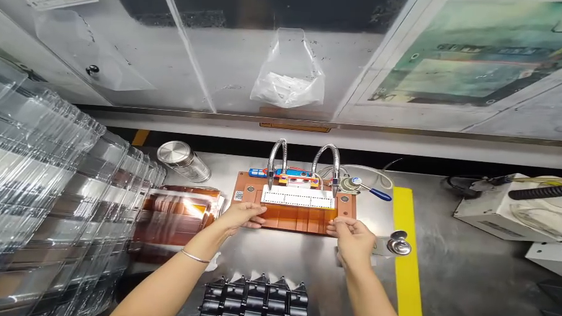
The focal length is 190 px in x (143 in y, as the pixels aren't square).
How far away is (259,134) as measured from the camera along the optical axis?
19.47 inches

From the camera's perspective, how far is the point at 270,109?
37.5 cm

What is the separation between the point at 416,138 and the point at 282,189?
337mm

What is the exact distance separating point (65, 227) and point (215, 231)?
0.803ft

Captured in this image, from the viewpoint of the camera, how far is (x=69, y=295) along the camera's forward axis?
0.256 m

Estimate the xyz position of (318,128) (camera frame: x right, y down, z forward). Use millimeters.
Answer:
(75, -79, 447)

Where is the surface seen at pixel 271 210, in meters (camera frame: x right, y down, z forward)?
(-0.023, 0.169, 0.455)

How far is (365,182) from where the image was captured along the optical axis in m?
0.611

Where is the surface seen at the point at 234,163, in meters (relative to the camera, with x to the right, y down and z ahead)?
(-0.155, 0.025, 0.638)

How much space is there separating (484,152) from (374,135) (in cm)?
28.4

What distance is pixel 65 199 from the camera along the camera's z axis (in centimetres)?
25.3

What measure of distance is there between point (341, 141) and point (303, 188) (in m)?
0.171

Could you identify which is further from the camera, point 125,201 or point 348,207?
point 348,207

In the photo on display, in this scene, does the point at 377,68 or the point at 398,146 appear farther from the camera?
the point at 398,146

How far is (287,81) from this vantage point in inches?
11.08

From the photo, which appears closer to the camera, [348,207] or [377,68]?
[377,68]

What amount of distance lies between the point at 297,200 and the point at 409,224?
348mm

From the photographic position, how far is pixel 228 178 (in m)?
0.628

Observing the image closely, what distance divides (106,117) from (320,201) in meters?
0.569

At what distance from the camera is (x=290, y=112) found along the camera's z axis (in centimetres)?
37.5

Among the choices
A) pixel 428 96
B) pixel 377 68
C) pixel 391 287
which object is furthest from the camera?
pixel 391 287

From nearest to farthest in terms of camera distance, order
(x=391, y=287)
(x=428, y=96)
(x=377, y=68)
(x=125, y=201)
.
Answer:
(x=377, y=68) → (x=428, y=96) → (x=125, y=201) → (x=391, y=287)

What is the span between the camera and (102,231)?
32.9 centimetres
